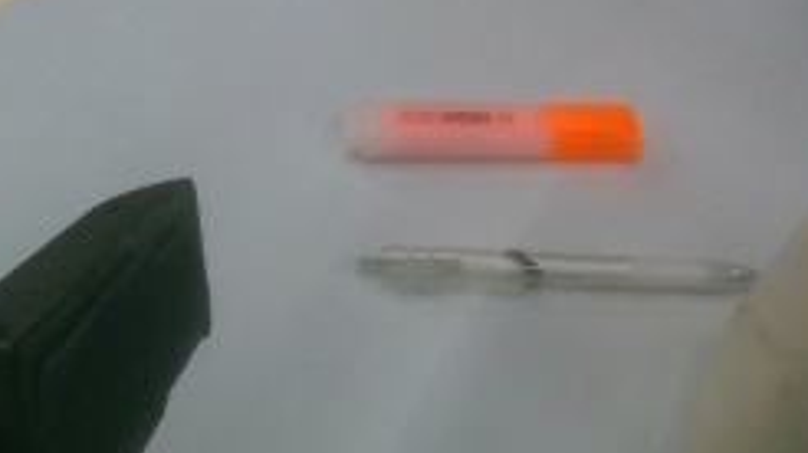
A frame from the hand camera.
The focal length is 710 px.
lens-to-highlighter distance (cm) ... 28.0
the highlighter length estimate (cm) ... 11.8
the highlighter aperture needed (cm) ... 2.3
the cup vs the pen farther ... pen
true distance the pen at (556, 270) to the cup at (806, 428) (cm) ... 11.6
